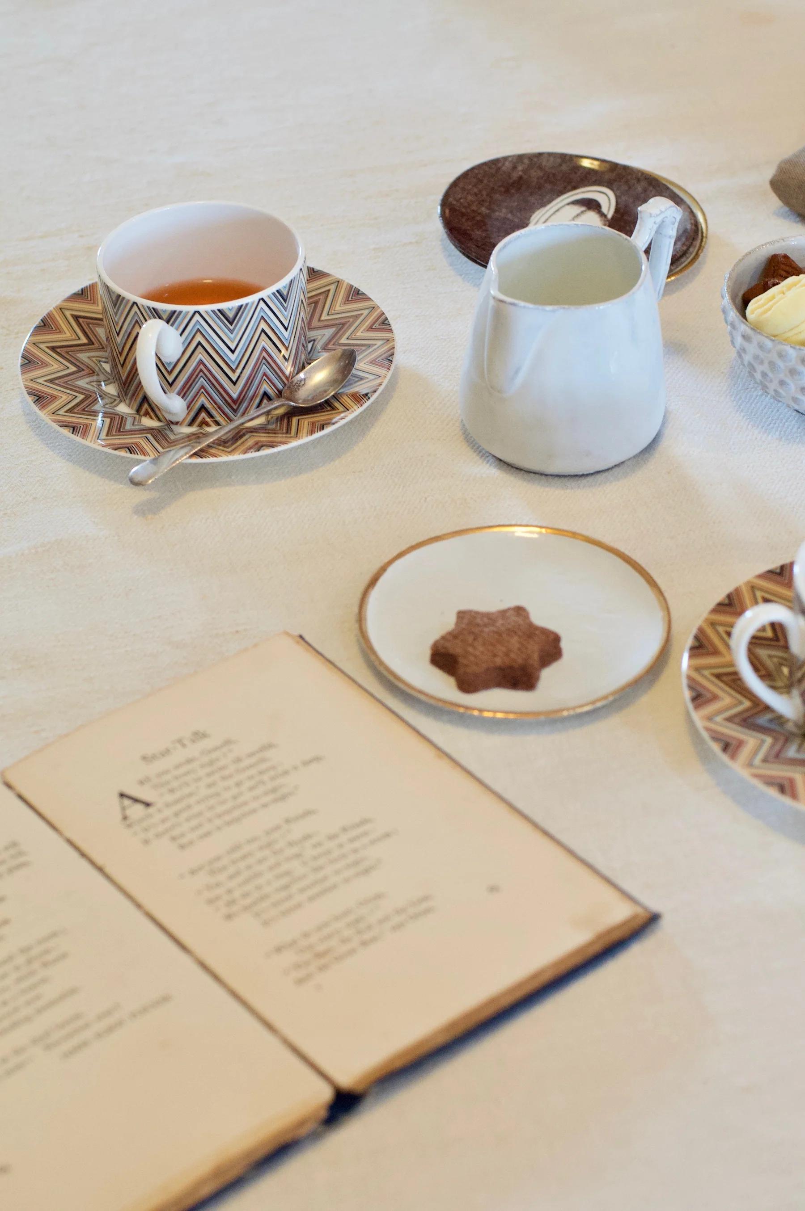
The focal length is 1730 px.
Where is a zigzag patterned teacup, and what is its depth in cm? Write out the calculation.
Pixel: (195, 333)
Opposite edges: (200, 423), (205, 202)
Size in the image = sqrt((205 - 200)^2 + (423 - 202)^2) = 221 px
True size ≈ 9.0 cm
Depth = focal length * true size / size in the image = 1730 * 9.0 / 221 = 70.5 cm
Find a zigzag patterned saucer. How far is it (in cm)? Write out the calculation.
Pixel: (147, 435)
Opposite edges: (23, 388), (391, 362)
Size in the image = sqrt((391 - 23)^2 + (388 - 362)^2) = 369 px
True size ≈ 15.6 cm
Depth = focal length * true size / size in the image = 1730 * 15.6 / 369 = 73.1 cm
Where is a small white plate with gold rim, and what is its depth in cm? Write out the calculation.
Pixel: (536, 582)
Opposite edges: (359, 608), (669, 623)
Size in the image = sqrt((669 - 359)^2 + (623 - 608)^2) = 310 px
True size ≈ 11.4 cm
Depth = focal length * true size / size in the image = 1730 * 11.4 / 310 = 63.6 cm
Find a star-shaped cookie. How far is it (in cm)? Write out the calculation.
Pixel: (495, 649)
Opposite edges: (430, 653), (560, 645)
Size in the image = sqrt((560 - 430)^2 + (653 - 645)^2) = 130 px
True size ≈ 4.6 cm
Depth = focal length * true size / size in the image = 1730 * 4.6 / 130 = 61.2 cm
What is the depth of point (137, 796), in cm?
58.3
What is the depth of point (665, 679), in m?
0.621
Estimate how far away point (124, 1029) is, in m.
0.529
